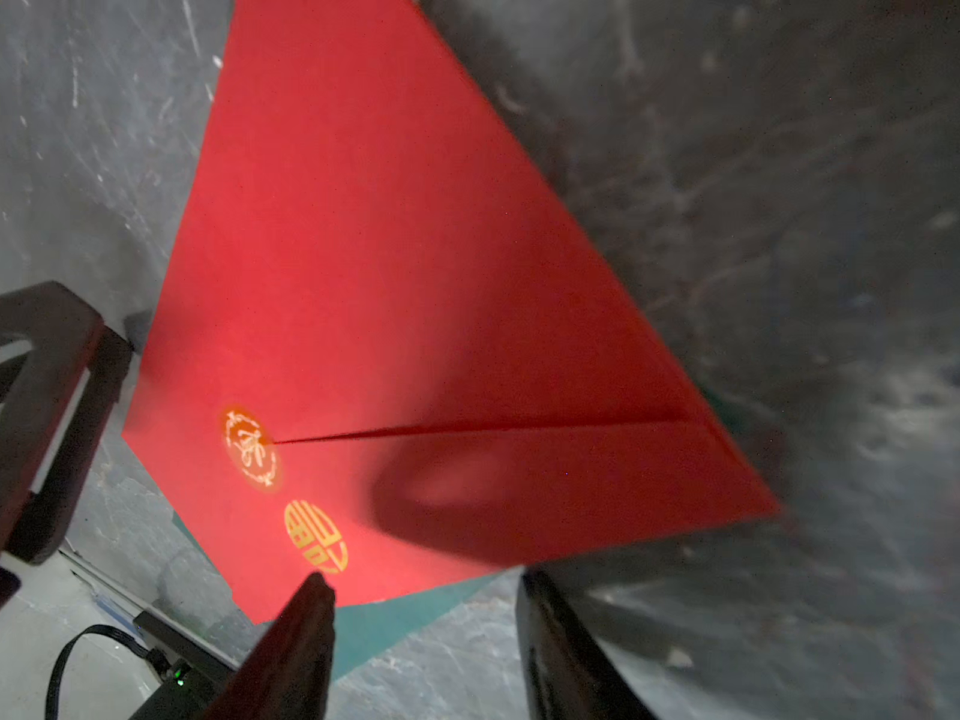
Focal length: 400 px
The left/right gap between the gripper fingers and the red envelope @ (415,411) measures 5 millimetres left.
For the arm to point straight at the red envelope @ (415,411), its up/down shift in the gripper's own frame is 38 millimetres up.
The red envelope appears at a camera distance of 91 millimetres.
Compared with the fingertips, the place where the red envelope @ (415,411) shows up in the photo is higher.
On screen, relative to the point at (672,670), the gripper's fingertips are higher.
